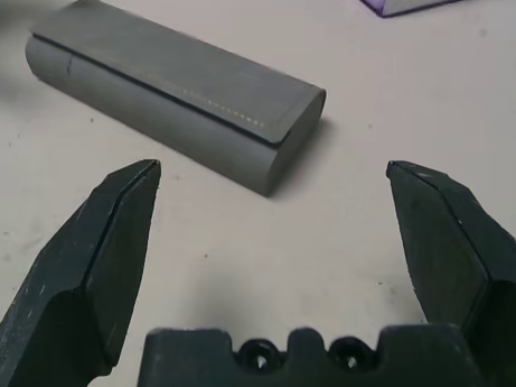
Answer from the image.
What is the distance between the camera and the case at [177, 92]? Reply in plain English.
It's about 20.5 centimetres away.
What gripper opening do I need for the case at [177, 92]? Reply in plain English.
About 5.8 centimetres across.
